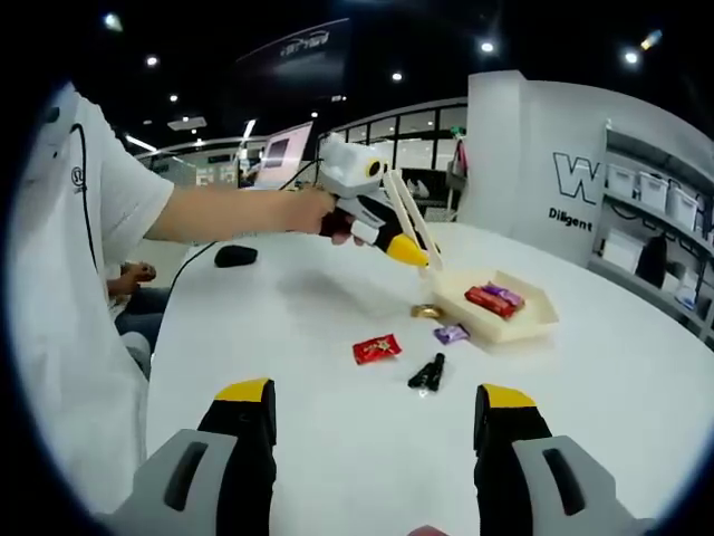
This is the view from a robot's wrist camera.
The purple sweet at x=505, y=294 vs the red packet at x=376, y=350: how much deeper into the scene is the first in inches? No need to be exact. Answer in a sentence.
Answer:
Along the depth axis, the purple sweet at x=505, y=294 lies beyond the red packet at x=376, y=350 by 4 inches.
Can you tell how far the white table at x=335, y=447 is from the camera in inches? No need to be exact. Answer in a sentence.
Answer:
Relative to the camera, the white table at x=335, y=447 sits at a depth of 5 inches.
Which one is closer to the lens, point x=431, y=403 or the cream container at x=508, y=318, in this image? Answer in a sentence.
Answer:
Between point x=431, y=403 and the cream container at x=508, y=318, the one that comes first in depth is point x=431, y=403.
